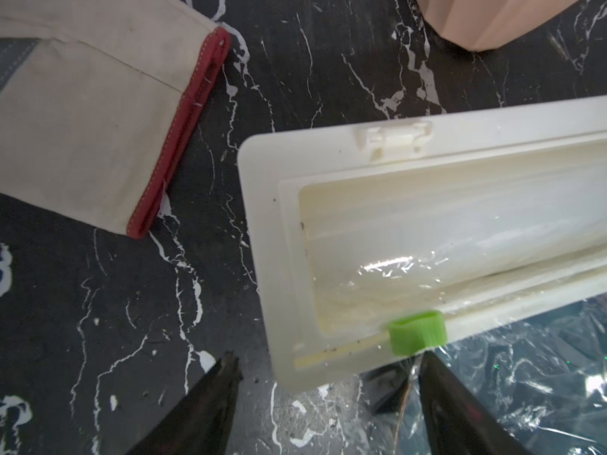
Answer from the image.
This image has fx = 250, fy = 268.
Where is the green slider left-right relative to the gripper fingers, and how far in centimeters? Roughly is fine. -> Right 3 cm.
